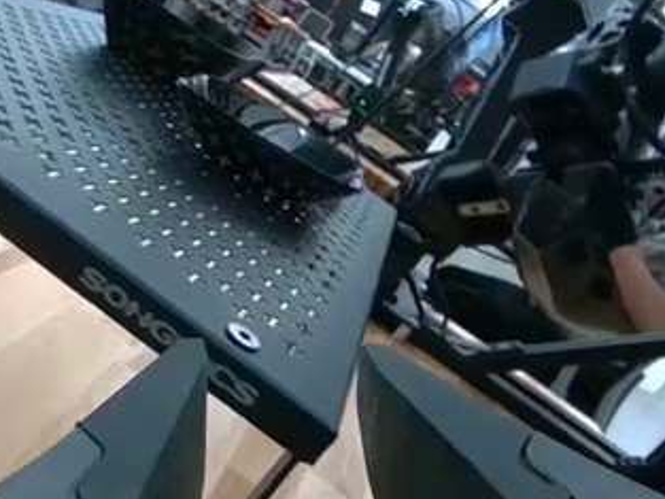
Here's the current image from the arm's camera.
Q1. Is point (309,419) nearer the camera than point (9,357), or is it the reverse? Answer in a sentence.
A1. The nearer to the camera, of point (309,419) and point (9,357), is point (309,419).

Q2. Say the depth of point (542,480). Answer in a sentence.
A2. The camera sees point (542,480) at a depth of 6.8 cm.

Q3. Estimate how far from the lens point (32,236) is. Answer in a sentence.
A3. The distance between the lens and point (32,236) is 15.6 cm.

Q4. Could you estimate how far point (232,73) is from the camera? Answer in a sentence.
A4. The z-distance from the camera to point (232,73) is 35.0 cm.

